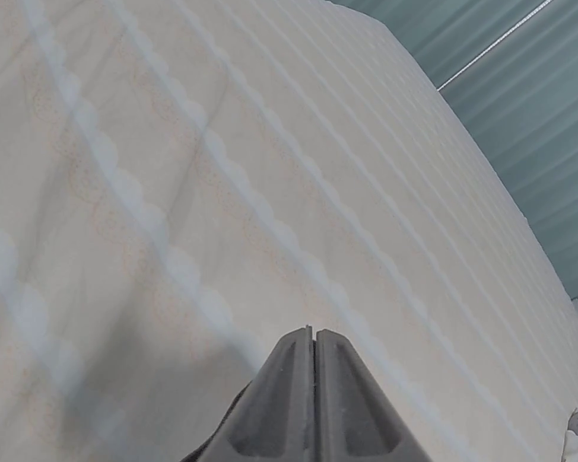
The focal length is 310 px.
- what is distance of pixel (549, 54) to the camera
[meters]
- Depth: 0.838 meters.
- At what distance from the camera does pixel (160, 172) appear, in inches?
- Somewhere near 7.3 inches.
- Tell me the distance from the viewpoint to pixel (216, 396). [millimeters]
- 151 millimeters or so.
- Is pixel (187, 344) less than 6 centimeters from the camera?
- No.
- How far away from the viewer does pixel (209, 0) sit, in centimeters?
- Somewhere near 30.3 centimeters.
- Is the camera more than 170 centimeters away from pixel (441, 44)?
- No.
